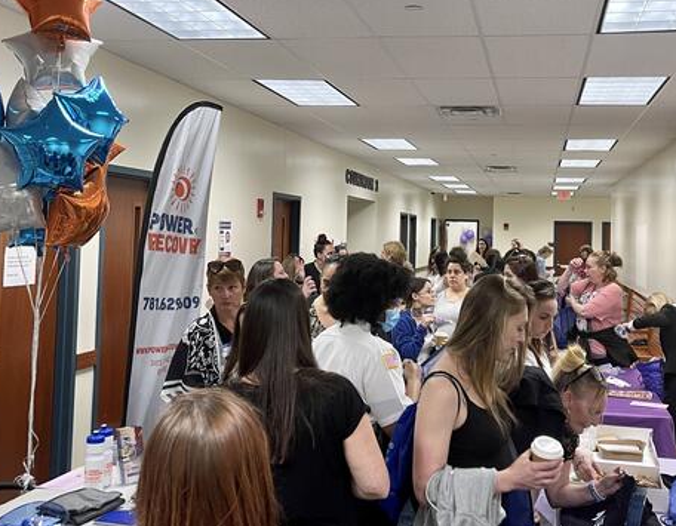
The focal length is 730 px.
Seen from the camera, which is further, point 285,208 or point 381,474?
point 285,208

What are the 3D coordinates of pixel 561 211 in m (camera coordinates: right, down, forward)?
(6.75, -1.57, 22.26)

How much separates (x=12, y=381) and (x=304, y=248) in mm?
5247

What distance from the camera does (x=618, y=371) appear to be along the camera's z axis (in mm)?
5432

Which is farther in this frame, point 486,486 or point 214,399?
point 486,486

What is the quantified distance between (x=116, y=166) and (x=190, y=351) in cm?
211

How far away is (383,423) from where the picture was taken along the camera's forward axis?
2.65m

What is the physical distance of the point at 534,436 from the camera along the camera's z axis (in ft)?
7.99

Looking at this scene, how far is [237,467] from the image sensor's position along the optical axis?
1006mm

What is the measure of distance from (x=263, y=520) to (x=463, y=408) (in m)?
1.19

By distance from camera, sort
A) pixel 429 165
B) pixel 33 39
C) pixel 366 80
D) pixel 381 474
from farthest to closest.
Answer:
pixel 429 165
pixel 366 80
pixel 33 39
pixel 381 474

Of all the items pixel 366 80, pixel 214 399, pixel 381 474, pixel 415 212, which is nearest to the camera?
pixel 214 399

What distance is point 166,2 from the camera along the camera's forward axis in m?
3.70

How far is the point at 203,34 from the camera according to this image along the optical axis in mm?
4278

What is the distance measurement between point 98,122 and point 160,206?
541 millimetres

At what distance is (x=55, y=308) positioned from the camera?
4.38 metres

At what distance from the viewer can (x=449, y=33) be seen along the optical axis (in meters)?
4.11

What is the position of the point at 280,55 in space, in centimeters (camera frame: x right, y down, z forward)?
(-37, -135, 472)

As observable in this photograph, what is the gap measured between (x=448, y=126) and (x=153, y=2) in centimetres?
455

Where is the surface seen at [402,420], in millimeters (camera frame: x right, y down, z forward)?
(194, 473, 2212)

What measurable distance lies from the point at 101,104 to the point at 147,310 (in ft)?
3.07

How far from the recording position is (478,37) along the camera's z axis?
4.19m

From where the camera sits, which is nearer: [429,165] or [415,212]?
[429,165]
